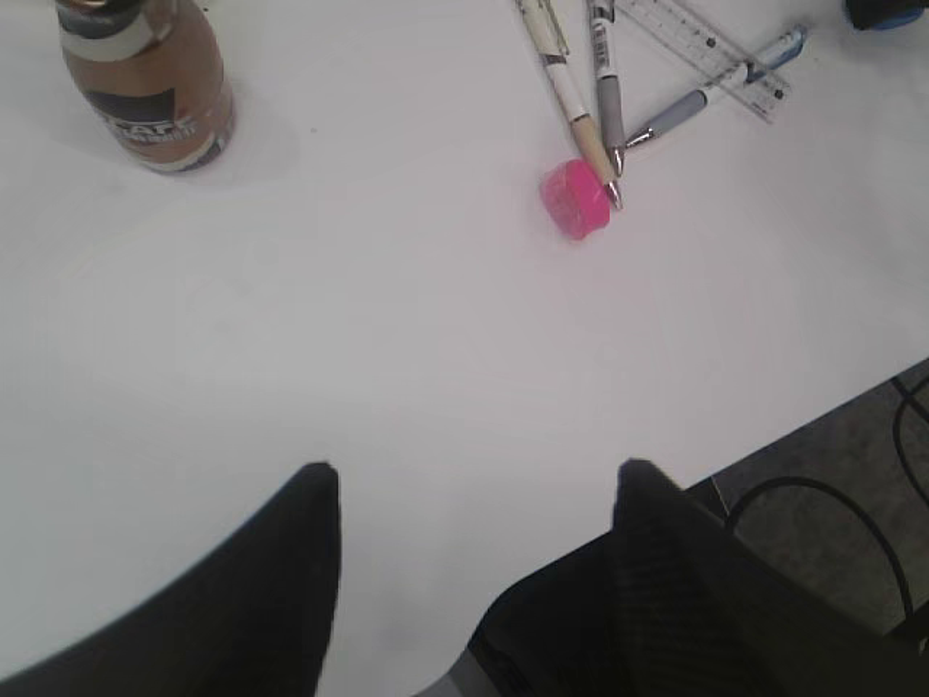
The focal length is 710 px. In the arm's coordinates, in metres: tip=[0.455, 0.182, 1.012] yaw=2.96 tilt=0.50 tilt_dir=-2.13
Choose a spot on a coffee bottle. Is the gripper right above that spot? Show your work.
Coffee bottle: at (147, 80)
Going straight down, the gripper lands at: (376, 431)
Error right in the image ≈ -0.093 m
Error up in the image ≈ 0.133 m
Image right, in the arm's axes = (cos(yaw), sin(yaw)) = (cos(2.96), sin(2.96)) = (-0.984, 0.181)
Image up, in the arm's axes = (-sin(yaw), cos(yaw)) = (-0.181, -0.984)
Move = error right * image right + error up * image up = -0.093 * (-0.984, 0.181) + 0.133 * (-0.181, -0.984) = (0.067, -0.148) m
New position = tip + move = (0.455, 0.182) + (0.067, -0.148) = (0.522, 0.034) m
Length of the move = sqrt(0.067^2 + (-0.148)^2) = 0.162 m
Lined up (within 0.02 m)? 0.162 >= 0.02, so no
